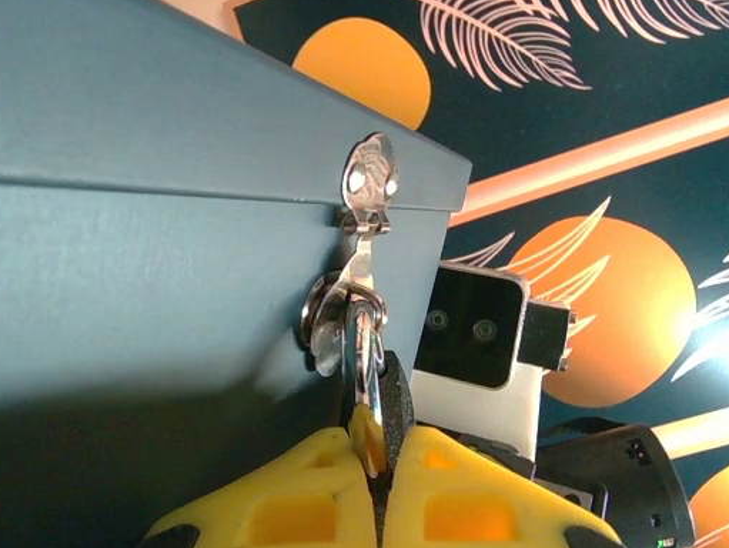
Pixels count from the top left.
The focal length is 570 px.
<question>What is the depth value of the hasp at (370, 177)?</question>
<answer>10.3 centimeters.</answer>
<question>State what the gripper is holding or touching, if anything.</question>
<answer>The gripper is at a shiny metal loop hanging from the latch on a blue-grey box.</answer>
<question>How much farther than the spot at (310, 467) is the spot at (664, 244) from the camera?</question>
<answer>58.1 centimeters.</answer>
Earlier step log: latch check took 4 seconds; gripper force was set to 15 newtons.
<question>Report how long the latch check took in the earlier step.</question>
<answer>The latch check took 4 seconds.</answer>
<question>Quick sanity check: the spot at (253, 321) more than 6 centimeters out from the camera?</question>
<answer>Yep.</answer>
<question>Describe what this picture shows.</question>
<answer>A yellow gripper reaches toward a silvery latch with a metal loop on a blue-grey box, with black and white devices to the right and a dark surface patterned with orange circles and pale leaves behind.</answer>
